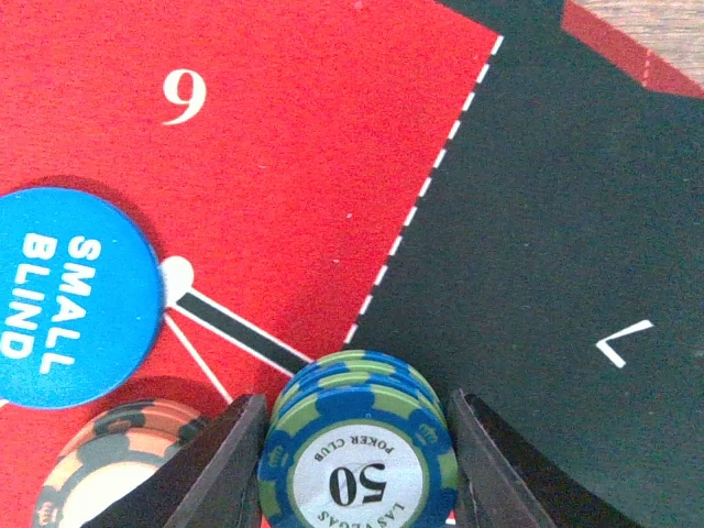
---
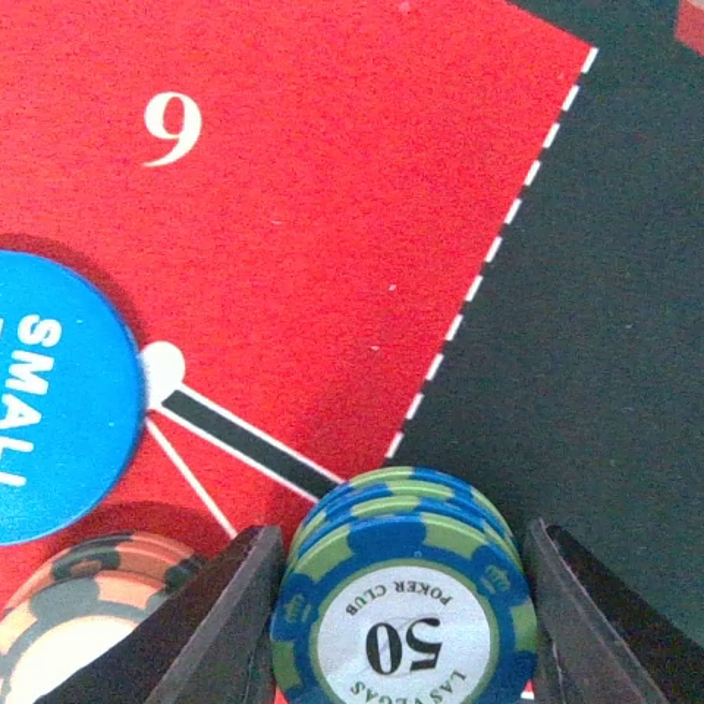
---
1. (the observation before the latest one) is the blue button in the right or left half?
Left
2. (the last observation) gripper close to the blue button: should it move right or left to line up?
Left
